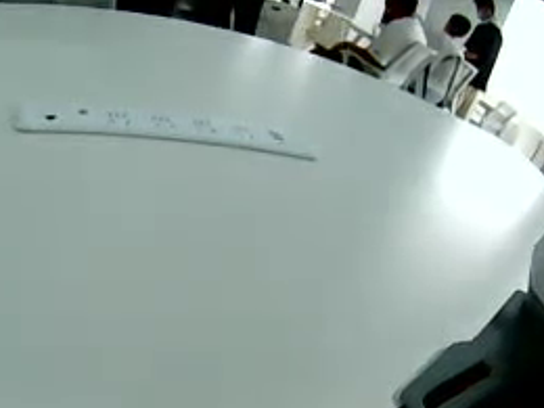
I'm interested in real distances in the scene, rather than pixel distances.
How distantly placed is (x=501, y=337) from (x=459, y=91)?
3.333 meters

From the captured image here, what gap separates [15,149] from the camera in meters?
0.278

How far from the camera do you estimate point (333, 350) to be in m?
0.237

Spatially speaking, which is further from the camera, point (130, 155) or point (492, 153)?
point (492, 153)

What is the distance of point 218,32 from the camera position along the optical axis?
832mm

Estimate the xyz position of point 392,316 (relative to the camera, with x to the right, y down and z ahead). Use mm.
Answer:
(83, 71, 286)

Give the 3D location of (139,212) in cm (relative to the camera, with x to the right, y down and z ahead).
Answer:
(-8.2, 0.4, 26.8)

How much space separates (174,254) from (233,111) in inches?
10.12

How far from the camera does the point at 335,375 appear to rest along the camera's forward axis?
22.3cm

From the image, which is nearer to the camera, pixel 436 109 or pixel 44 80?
pixel 44 80

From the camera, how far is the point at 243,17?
286.9 cm

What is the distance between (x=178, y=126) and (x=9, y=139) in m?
0.151

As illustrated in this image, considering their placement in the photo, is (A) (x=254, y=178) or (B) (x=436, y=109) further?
(B) (x=436, y=109)

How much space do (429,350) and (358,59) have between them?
280.6cm

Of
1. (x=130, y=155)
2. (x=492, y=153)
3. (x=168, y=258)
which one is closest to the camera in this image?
(x=168, y=258)

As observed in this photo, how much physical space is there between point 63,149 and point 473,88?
3.681 m

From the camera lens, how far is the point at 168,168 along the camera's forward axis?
0.325 m

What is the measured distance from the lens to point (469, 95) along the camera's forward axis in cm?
338.0

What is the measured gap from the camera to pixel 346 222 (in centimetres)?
36.4

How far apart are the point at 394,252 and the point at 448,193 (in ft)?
0.823

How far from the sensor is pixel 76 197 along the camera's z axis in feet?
0.844

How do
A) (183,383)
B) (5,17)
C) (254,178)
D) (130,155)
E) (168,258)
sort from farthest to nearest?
(5,17) → (254,178) → (130,155) → (168,258) → (183,383)

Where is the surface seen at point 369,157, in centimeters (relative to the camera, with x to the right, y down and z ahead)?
(11.8, -5.8, 52.7)
